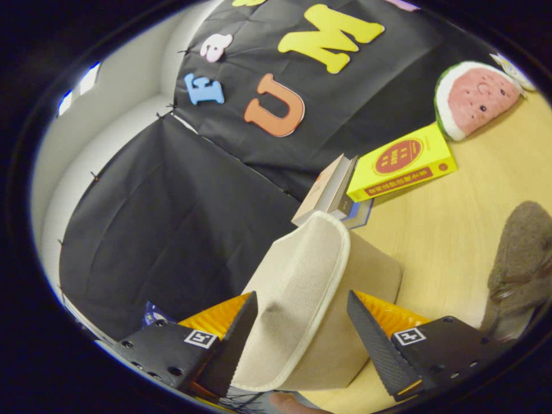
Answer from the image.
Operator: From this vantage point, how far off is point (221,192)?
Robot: ~42.7 in.
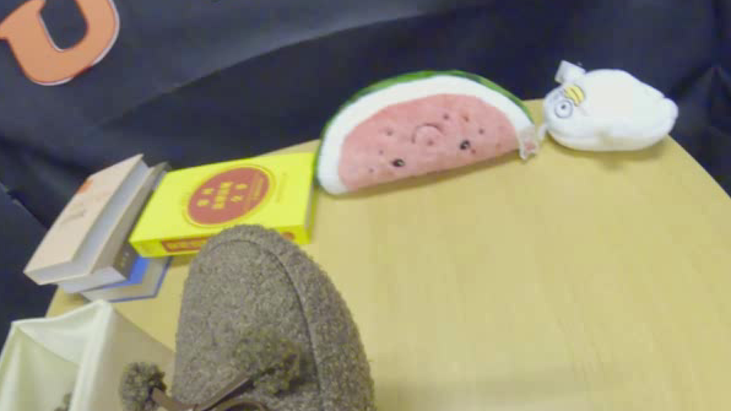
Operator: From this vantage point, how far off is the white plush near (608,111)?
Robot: ~16.7 in.
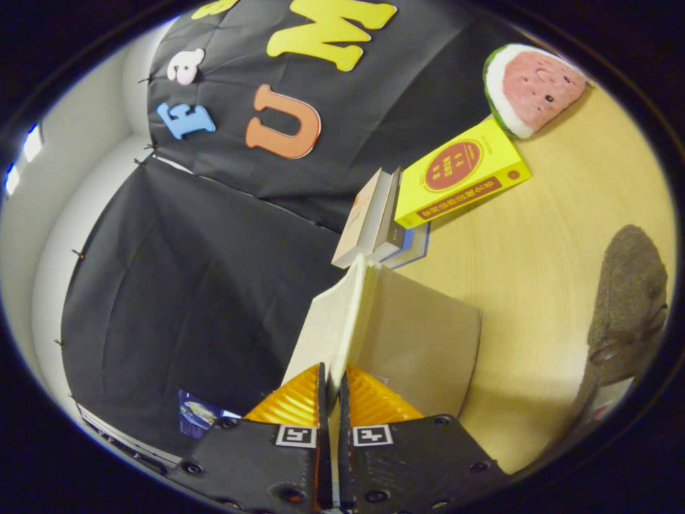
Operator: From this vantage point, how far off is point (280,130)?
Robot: ~28.1 in.
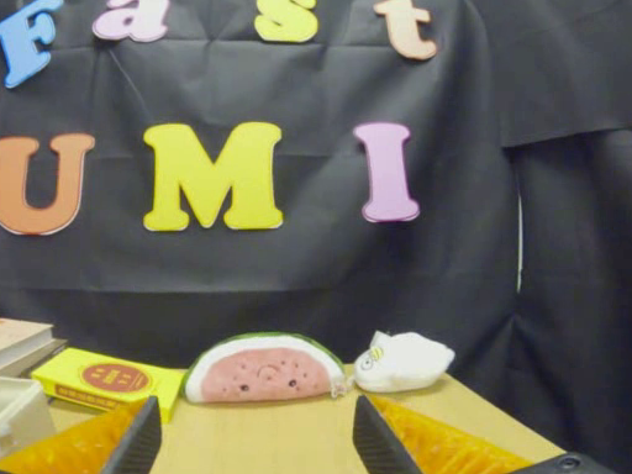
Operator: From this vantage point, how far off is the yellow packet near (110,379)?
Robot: ~23.8 in.
